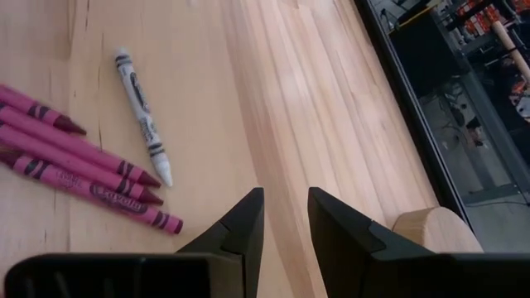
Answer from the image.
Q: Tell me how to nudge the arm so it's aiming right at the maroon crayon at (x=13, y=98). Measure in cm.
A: left by 12.8, up by 3.4
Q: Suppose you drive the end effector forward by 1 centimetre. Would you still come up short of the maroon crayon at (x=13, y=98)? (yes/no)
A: yes
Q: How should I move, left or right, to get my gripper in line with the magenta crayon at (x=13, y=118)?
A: left
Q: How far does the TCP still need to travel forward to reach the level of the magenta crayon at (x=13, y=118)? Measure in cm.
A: 2.3
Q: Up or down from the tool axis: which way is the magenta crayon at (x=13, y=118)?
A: up
